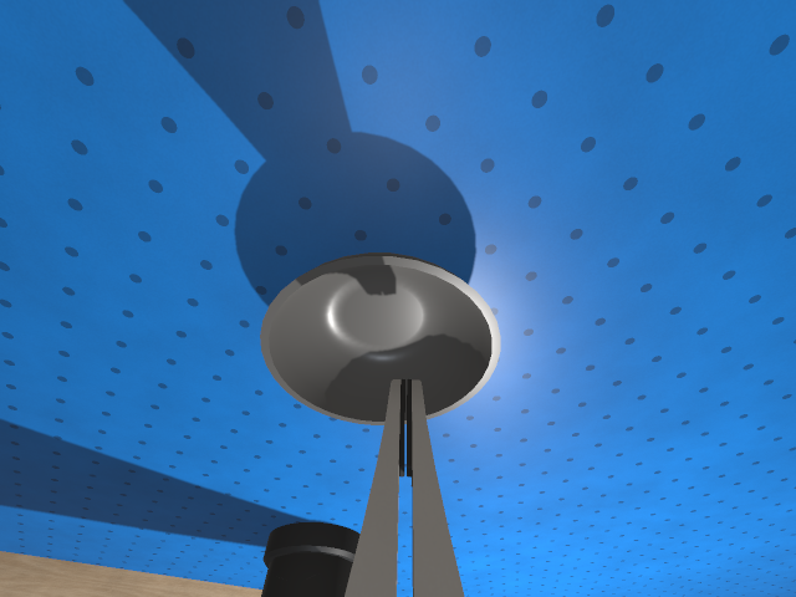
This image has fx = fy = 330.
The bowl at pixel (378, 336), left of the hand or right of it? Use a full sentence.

With the gripper as reference, the bowl sits to the left.

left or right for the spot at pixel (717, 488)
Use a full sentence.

To grasp the spot at pixel (717, 488), the jaws have to slide right.

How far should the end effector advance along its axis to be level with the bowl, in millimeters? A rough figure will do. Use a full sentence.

Depth-wise, along the approach, the bowl lies in front of the fingers by 27 millimeters.

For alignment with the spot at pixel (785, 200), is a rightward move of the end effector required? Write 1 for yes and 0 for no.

1

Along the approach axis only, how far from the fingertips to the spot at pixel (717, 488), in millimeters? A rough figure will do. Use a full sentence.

Projected onto the approach axis, the distance from the fingertips to the spot at pixel (717, 488) comes to 35 millimeters.

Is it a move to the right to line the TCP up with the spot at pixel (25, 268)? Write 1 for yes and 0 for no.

0

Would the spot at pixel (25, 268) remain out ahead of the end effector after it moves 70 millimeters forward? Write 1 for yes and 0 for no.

0

